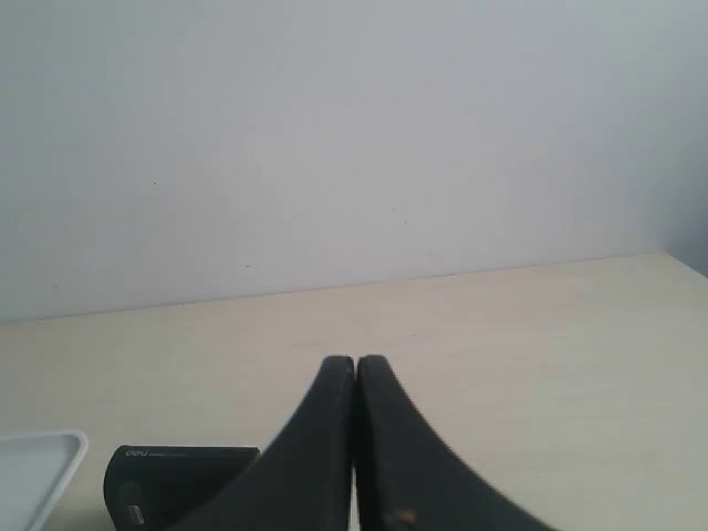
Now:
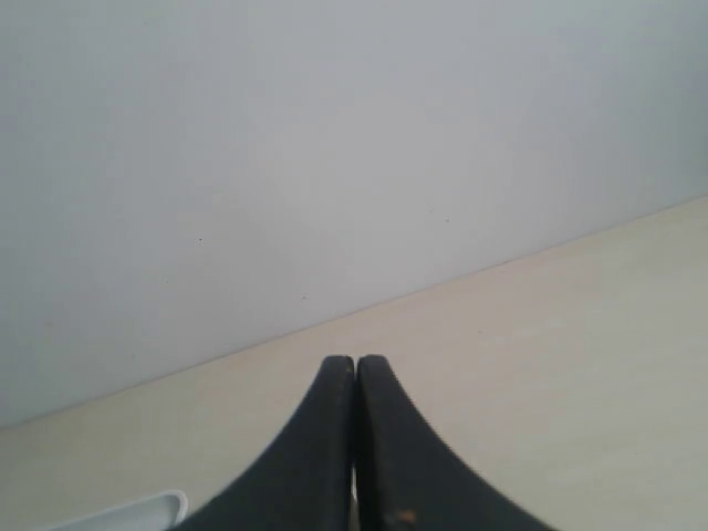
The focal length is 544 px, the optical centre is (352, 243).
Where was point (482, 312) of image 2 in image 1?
[419, 316]
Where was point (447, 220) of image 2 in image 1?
[405, 221]
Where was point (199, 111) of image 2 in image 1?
[183, 51]
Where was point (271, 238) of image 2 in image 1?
[227, 198]
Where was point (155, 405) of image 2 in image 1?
[68, 341]
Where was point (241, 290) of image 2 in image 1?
[184, 244]
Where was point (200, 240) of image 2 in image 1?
[153, 184]
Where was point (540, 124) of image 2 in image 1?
[513, 150]
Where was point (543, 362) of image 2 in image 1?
[467, 375]
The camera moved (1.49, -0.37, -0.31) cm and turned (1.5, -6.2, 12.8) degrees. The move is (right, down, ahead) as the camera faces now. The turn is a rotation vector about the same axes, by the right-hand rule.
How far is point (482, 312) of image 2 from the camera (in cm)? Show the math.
Match in image 1: (419, 316)
Lens distortion: small
With the camera's turn undone = (419, 316) rotated by (-1.5, 6.2, -12.8) degrees = (496, 308)
Disparity in x = 496 - 482 = 14 px
Pixels from centre = 496 - 352 = 144 px
Depth = (focal length * move right - pixels from centre * move ahead) / disparity = (544 * 1.49 - 144 * (-0.31)) / 14 = (810.56 - (-44.64)) / 14 = 855.2 / 14 = 61.1 cm
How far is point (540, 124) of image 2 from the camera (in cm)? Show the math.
Match in image 1: (513, 150)
Lens distortion: small
With the camera's turn undone = (513, 150) rotated by (-1.5, 6.2, -12.8) degrees = (554, 120)
Disparity in x = 554 - 540 = 14 px
Pixels from centre = 554 - 352 = 202 px
Depth = (focal length * move right - pixels from centre * move ahead) / disparity = (544 * 1.49 - 202 * (-0.31)) / 14 = (810.56 - (-62.62)) / 14 = 873.18 / 14 = 62.4 cm
